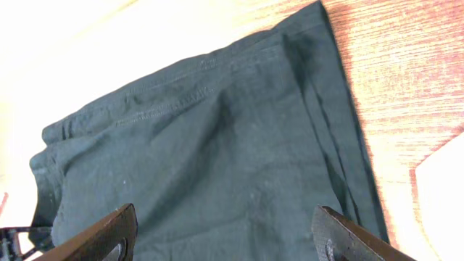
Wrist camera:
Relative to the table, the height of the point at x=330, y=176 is 0.000 metres.
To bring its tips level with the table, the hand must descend 0.142 metres.
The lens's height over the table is 0.227 metres.
